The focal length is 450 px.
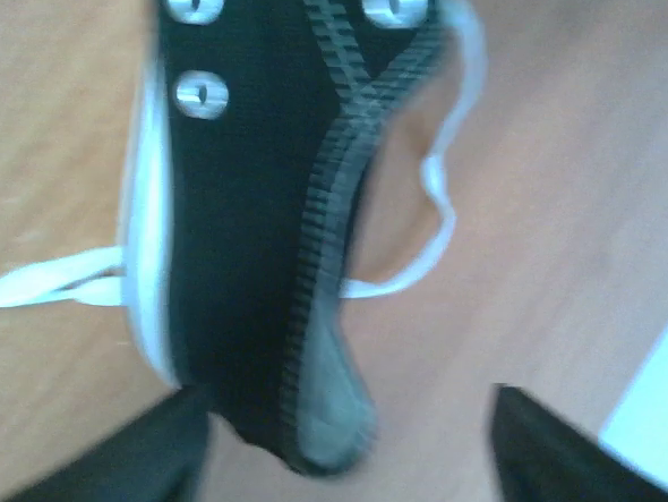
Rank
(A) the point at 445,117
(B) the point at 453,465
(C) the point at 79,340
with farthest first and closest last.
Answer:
(B) the point at 453,465 → (A) the point at 445,117 → (C) the point at 79,340

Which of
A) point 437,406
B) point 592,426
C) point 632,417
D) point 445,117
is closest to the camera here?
point 592,426

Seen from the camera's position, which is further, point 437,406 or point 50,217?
point 437,406

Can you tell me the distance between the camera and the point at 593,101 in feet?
0.77

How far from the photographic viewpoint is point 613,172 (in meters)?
0.27

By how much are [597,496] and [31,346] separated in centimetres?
14.2

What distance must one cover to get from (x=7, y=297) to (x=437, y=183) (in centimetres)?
15.7

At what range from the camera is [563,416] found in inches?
3.18

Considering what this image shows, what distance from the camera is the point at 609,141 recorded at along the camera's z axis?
0.845 feet

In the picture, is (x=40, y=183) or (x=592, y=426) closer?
(x=592, y=426)

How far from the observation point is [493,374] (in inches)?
10.75

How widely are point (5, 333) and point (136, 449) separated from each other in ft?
0.25

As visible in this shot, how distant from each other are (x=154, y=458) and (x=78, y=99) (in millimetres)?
91

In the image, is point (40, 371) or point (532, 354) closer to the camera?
point (40, 371)

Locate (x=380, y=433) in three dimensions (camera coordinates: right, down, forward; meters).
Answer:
(0.025, 0.095, 0.230)

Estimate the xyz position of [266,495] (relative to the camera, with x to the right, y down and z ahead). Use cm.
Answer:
(-3.0, 11.1, 20.0)

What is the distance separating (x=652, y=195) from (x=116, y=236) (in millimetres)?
349

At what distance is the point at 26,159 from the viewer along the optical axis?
113 millimetres

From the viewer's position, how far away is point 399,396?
22.9 cm

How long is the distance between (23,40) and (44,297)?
0.07 meters

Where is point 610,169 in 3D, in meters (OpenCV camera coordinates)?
(0.172, -0.051, 0.269)

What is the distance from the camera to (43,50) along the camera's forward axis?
10.7 cm

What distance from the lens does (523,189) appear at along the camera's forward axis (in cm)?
22.7
